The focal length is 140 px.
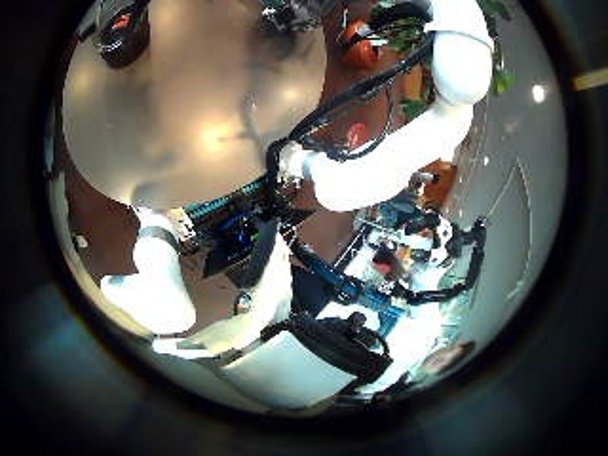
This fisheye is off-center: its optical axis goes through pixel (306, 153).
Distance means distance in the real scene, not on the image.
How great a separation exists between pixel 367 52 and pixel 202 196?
197.8 cm

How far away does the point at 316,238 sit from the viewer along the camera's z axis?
2.030 m

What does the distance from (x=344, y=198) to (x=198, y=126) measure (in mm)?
343

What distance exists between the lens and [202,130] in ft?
0.874

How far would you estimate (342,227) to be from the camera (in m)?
2.601

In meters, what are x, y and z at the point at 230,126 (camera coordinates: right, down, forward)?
(-0.178, -0.066, 0.311)

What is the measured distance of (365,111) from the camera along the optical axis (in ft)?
8.248

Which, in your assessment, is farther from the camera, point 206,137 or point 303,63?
point 303,63

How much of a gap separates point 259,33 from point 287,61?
12.1cm

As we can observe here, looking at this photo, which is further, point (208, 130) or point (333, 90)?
point (333, 90)

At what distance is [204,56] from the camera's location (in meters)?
0.234

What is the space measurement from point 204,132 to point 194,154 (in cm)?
5.4

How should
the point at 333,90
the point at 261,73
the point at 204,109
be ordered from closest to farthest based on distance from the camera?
the point at 204,109 < the point at 261,73 < the point at 333,90

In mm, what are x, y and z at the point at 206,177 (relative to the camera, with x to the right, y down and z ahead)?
(-229, 53, 284)

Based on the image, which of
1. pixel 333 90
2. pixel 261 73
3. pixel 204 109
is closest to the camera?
pixel 204 109

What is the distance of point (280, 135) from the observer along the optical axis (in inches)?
16.31

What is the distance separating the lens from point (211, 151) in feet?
0.944

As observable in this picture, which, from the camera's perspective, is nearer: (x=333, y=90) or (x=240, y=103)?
(x=240, y=103)

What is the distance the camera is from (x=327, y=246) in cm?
232.8

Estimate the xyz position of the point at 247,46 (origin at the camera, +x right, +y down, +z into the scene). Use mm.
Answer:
(-151, -279, 299)

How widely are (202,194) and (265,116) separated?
25.1cm

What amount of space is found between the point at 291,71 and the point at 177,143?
366 millimetres

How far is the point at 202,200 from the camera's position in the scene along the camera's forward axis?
0.921ft
